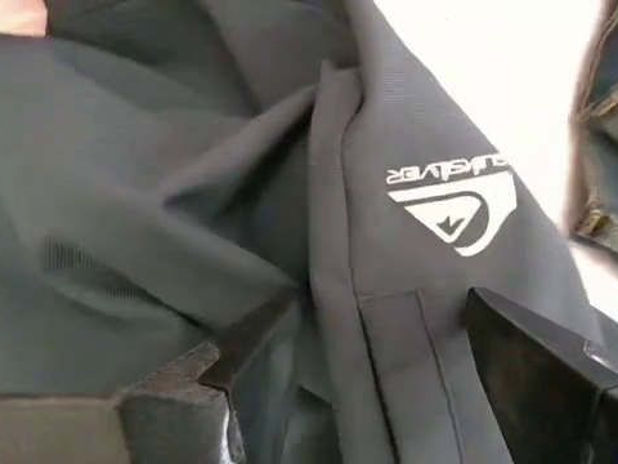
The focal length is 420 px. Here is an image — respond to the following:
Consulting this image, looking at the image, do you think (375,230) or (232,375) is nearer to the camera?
(232,375)

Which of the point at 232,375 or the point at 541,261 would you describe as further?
the point at 541,261

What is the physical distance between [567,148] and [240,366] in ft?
0.639

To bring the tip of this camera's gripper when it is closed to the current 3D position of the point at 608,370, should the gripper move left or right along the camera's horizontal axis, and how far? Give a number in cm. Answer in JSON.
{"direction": "right", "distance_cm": 2.5}

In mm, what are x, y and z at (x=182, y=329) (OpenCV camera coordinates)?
(-37, 29, 126)

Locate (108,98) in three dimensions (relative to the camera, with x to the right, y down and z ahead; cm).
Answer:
(-6.2, -4.2, 13.6)

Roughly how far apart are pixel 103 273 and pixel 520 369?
0.111 m

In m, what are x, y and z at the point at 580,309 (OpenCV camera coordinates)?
(0.075, 0.022, 0.108)

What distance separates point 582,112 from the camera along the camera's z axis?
0.635 ft

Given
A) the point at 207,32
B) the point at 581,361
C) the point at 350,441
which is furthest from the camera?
the point at 207,32

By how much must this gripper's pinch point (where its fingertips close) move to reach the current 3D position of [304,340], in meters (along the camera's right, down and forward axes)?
(-0.021, 0.010, 0.008)

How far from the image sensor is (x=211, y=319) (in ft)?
0.399

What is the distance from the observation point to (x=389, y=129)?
10.8 centimetres

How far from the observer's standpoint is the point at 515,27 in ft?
0.672

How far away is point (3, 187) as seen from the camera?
12.5 centimetres

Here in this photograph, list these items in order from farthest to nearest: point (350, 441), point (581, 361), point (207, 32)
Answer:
point (207, 32) > point (350, 441) > point (581, 361)

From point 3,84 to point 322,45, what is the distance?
0.097 metres

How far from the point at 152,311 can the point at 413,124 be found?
0.300 ft

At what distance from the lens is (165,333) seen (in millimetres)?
125

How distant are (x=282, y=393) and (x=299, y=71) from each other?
4.01 inches

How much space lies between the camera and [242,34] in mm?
144

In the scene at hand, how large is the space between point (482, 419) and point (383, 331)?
0.034 meters

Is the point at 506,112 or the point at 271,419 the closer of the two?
the point at 271,419

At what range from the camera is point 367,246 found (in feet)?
0.346

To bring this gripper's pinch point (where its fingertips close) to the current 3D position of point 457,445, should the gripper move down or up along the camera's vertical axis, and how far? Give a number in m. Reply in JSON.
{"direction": "down", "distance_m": 0.033}

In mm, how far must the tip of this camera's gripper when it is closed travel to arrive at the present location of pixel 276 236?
41

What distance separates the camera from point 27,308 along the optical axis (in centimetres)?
12.5
